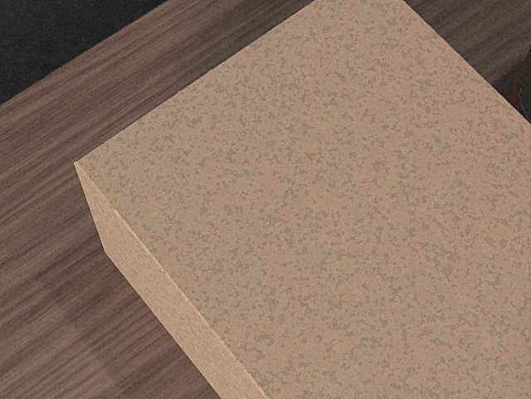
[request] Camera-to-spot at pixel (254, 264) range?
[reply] approximately 0.35 metres
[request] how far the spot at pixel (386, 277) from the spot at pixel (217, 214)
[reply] approximately 0.06 metres
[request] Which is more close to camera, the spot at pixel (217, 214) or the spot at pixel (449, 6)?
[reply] the spot at pixel (217, 214)
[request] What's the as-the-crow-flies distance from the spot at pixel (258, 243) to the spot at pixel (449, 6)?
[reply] approximately 0.20 metres
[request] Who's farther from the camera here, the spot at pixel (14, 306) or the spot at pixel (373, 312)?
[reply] the spot at pixel (14, 306)
